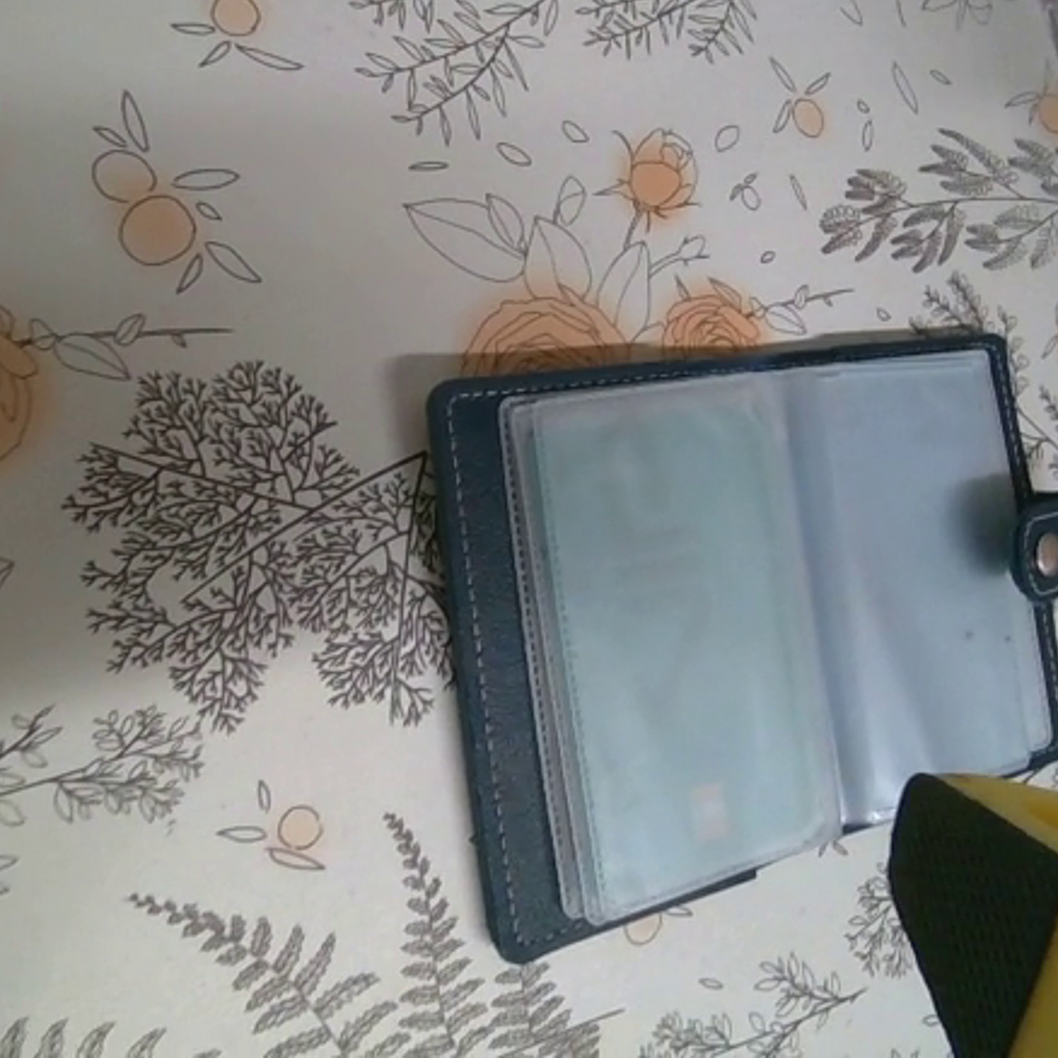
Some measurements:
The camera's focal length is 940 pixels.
Operator: Does the card holder at column 750, row 585 have a width below 7 centimetres?
Robot: No
Operator: Should the card holder at column 750, row 585 be slid right or left to be centred horizontally, assuming the camera doesn't move?
Robot: Left
